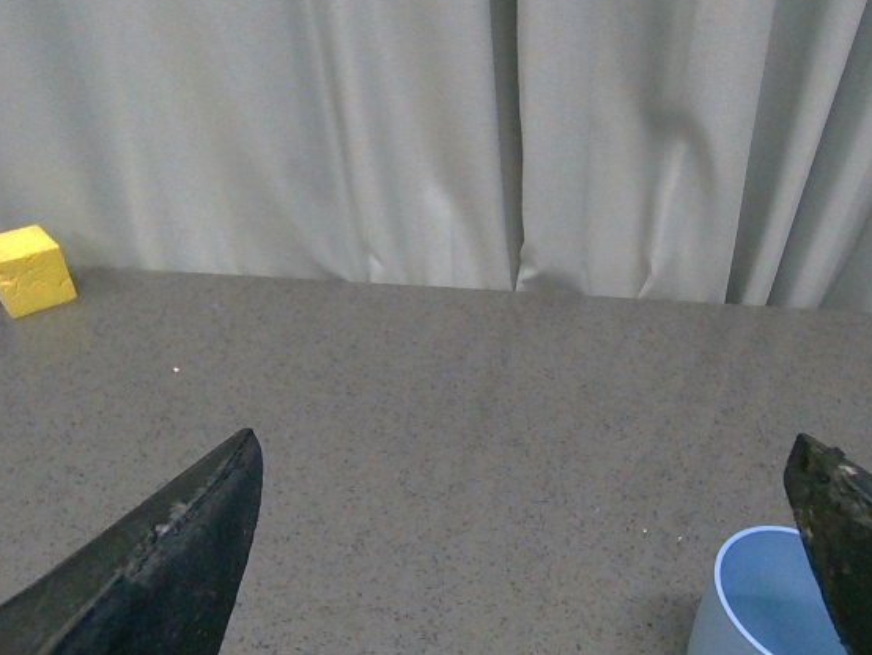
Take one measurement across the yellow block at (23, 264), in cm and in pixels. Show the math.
Physical span ≈ 8.3 cm
Edge pixels: (12, 230), (38, 311)
Apparent span = √((38 − 12)² + (311 − 230)²) = 85 px
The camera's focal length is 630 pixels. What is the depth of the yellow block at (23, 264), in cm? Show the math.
Distance = focal length × physical span ÷ apparent span = 630 × 8.3 ÷ 85 = 61.5 cm
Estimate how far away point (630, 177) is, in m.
0.624
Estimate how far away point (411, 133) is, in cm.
59.4
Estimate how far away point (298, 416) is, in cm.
50.6
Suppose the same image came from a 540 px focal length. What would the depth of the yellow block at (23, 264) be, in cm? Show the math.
Distance = focal length × physical span ÷ apparent span = 540 × 8.3 ÷ 85 = 52.7 cm
